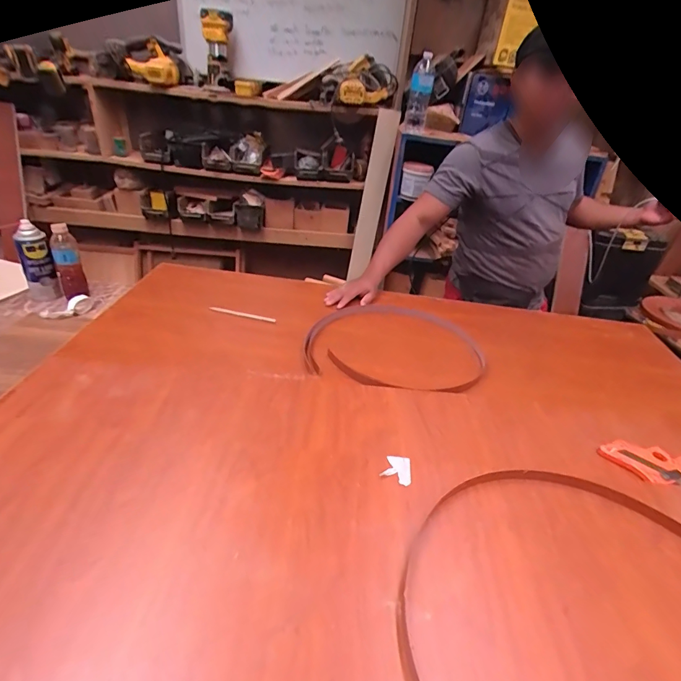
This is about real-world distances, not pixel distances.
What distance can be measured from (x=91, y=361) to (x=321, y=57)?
5.221 ft

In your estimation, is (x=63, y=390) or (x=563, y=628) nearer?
(x=563, y=628)

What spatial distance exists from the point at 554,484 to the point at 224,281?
911 millimetres

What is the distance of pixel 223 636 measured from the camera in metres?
0.42

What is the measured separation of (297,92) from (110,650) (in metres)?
1.82

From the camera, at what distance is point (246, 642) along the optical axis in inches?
16.46

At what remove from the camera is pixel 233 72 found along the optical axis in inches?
69.18

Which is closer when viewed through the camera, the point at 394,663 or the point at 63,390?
the point at 394,663

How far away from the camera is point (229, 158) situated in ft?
5.88

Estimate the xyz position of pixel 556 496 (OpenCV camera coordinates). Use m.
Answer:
(0.308, 0.222, 0.595)

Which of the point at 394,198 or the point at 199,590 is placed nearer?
the point at 199,590

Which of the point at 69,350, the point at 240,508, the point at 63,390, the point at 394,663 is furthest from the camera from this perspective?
the point at 69,350

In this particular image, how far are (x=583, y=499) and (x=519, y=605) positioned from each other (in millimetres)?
206

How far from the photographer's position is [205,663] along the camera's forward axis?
0.40 metres

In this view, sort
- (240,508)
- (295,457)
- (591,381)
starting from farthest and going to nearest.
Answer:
(591,381), (295,457), (240,508)

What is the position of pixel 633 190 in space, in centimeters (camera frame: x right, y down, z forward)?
(144.6, -73.8, 206.3)

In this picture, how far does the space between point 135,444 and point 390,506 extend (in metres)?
0.38

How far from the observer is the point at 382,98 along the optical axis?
1.73 meters

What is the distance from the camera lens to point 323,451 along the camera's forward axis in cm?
64.1

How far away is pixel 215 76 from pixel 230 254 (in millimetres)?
794

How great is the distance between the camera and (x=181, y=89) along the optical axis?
165.2cm

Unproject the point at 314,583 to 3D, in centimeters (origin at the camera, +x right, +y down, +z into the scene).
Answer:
(-2.9, 27.1, 46.6)

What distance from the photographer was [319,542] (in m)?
0.50
